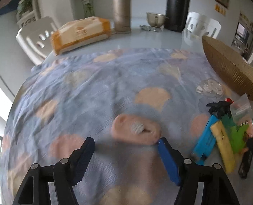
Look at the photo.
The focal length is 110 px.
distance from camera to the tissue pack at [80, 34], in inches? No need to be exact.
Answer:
10
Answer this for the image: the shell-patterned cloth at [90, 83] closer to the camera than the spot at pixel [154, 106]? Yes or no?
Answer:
no
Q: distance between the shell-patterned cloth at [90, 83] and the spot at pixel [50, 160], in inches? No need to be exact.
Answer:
5
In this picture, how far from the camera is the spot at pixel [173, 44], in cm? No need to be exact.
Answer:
31
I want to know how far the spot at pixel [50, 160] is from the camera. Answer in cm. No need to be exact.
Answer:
10
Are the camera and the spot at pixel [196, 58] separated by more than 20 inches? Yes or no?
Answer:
no
